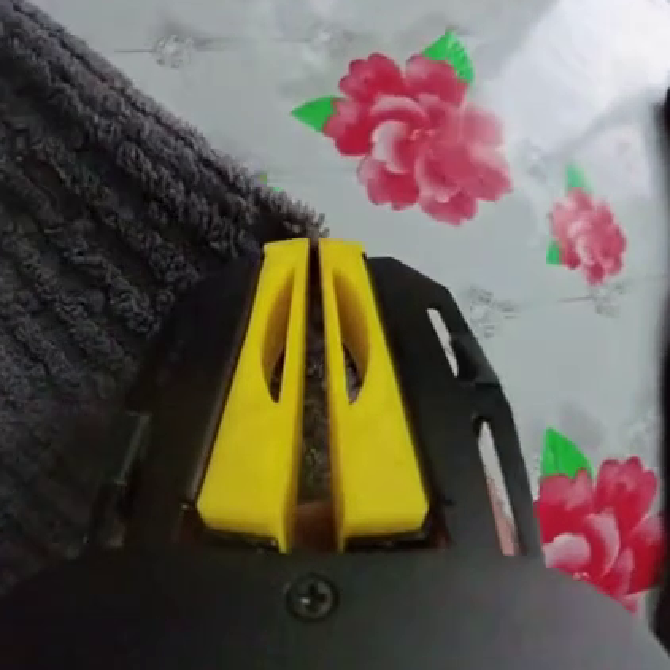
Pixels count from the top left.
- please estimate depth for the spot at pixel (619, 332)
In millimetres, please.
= 376
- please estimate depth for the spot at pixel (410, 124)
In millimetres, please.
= 348
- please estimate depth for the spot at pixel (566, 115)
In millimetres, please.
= 387
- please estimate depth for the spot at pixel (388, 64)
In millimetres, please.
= 350
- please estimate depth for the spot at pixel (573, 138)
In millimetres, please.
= 385
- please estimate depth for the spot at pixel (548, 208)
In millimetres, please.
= 369
